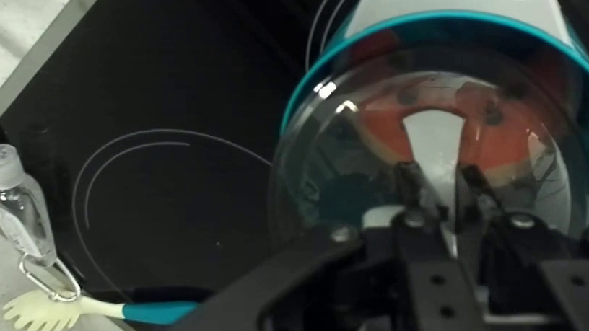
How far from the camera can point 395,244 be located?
0.393ft

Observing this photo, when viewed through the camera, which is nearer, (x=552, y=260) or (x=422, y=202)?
(x=552, y=260)

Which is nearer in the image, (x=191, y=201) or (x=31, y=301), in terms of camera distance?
(x=191, y=201)

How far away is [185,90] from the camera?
0.285 meters

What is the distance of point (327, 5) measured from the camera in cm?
23.7

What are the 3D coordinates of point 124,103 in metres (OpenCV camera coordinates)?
(-0.094, -0.035, 0.301)

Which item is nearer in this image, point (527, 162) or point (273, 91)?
point (527, 162)

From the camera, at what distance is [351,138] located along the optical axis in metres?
0.164

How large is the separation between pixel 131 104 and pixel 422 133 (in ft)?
0.639

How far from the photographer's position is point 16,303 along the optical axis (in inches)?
16.52

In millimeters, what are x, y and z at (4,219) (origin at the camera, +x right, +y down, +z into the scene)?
(-179, 33, 348)

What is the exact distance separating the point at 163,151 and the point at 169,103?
34mm

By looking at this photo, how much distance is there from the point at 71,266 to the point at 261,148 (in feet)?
0.627

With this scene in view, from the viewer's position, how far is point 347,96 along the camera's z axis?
16.1cm

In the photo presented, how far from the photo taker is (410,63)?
155 mm

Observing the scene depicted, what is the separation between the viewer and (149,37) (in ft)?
0.895

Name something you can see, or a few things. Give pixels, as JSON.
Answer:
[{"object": "round transparent lid", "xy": [372, 156]}]

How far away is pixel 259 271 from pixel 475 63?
3.47 inches
